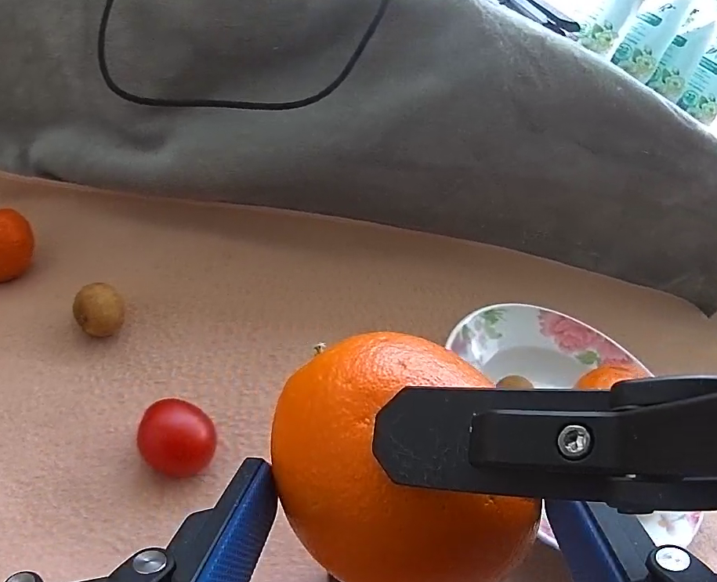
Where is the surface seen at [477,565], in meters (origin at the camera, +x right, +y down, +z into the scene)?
(0.025, 0.059, 0.090)

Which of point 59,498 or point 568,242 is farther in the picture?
point 568,242

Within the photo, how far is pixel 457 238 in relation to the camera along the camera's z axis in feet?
1.21

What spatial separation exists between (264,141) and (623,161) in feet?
0.89

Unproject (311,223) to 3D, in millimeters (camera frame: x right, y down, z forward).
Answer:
(-33, -47, 333)

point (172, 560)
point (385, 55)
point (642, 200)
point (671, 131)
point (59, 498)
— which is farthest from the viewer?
point (642, 200)

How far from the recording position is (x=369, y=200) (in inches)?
12.72

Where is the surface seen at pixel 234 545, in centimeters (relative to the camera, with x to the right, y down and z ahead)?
(-2.6, 4.9, 8.4)

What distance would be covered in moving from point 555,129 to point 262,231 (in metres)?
0.21

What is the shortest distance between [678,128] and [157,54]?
389 mm

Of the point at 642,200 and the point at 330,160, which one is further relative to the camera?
the point at 642,200

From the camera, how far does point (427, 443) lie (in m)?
0.08

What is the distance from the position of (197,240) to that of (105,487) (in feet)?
0.57

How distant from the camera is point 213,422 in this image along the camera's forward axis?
205 mm

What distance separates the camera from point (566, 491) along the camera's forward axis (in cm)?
6.3

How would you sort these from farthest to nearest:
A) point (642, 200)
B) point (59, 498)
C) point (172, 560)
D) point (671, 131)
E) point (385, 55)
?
point (642, 200), point (671, 131), point (385, 55), point (59, 498), point (172, 560)

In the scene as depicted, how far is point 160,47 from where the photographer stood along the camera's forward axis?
0.25 m

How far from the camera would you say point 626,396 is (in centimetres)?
6.0

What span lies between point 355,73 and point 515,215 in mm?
165

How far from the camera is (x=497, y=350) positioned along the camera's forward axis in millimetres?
274

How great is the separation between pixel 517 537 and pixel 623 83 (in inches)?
13.33

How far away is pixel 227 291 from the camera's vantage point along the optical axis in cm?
27.3
